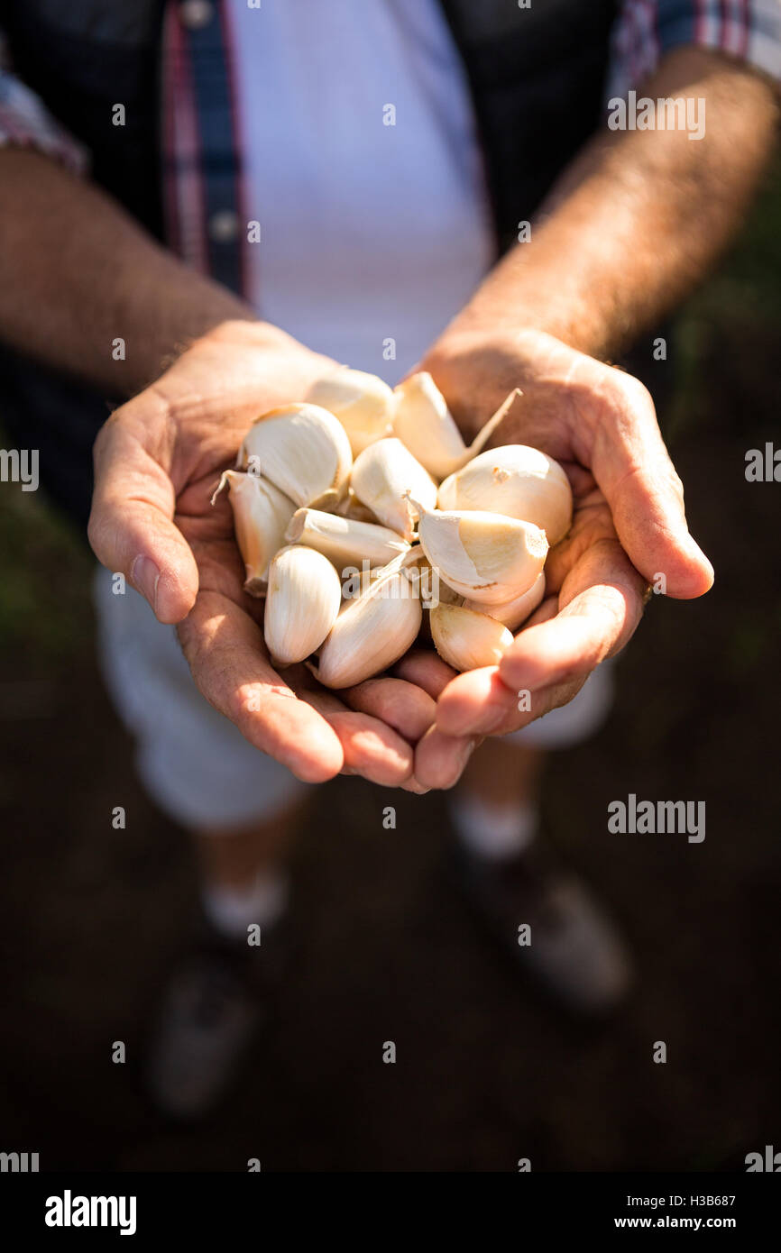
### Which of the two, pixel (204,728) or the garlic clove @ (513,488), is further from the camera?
The farther one is pixel (204,728).

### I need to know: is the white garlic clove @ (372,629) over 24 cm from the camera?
yes

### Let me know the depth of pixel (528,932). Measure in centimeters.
Maybe 54.6 cm.

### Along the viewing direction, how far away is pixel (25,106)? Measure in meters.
It's 0.434 m away.

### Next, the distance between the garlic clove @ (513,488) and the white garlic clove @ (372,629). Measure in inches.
It's about 2.2 in.

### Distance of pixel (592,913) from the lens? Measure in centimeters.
Close to 55.6 cm.

